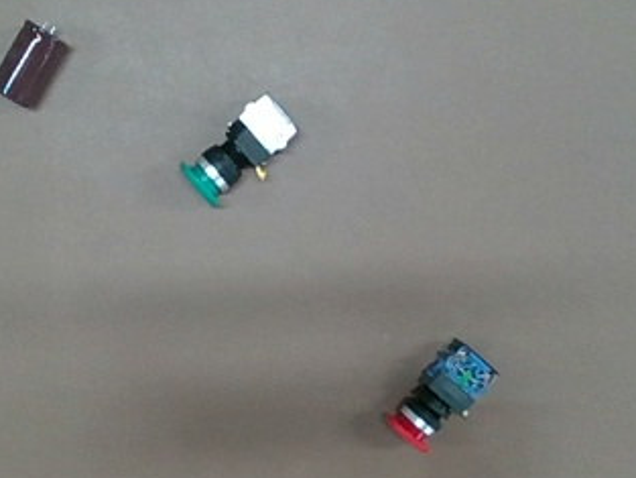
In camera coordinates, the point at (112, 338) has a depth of 55.4 cm.
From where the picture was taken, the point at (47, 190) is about 53.9 cm away.
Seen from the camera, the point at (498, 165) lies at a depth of 56.3 cm.
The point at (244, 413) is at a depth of 56.7 cm.
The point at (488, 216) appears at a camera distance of 56.6 cm.
